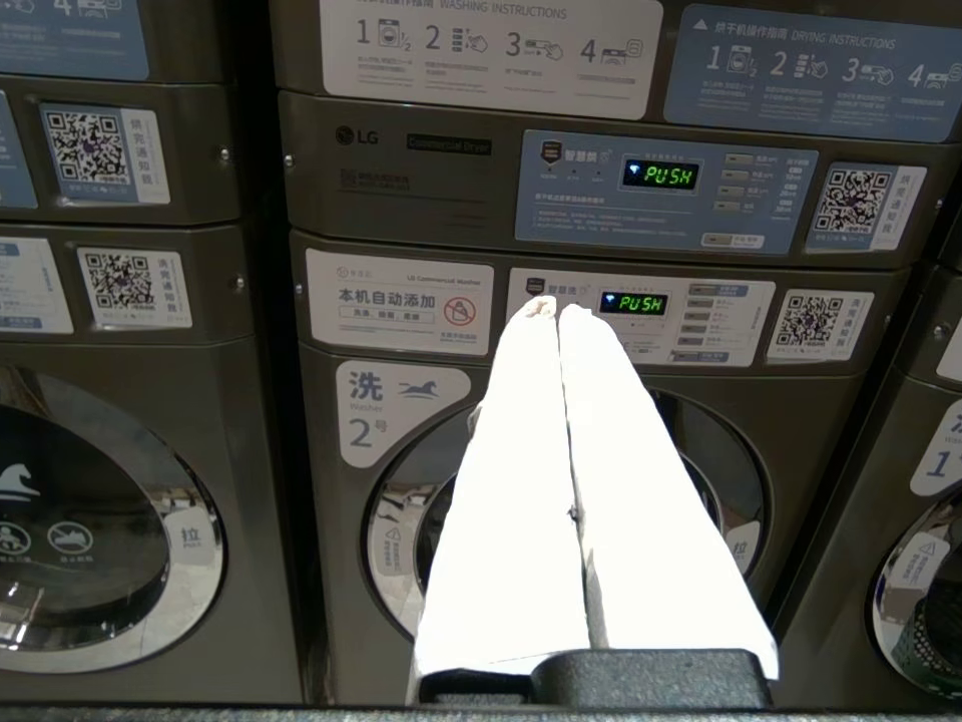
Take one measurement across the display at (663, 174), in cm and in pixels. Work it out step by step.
Real span ~ 6.7 cm
Edge pixels: (625, 172), (697, 177)
Span in the image = sqrt((697 - 625)**2 + (177 - 172)**2) = 72 px
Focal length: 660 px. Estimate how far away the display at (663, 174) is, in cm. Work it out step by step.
Depth = focal length * real span / span in the image = 660 * 6.7 / 72 = 61.4 cm
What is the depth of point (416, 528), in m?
0.828
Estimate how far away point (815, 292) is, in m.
0.676
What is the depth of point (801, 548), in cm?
93.2
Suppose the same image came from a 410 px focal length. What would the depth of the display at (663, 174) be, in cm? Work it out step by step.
Depth = focal length * real span / span in the image = 410 * 6.7 / 72 = 38.2 cm
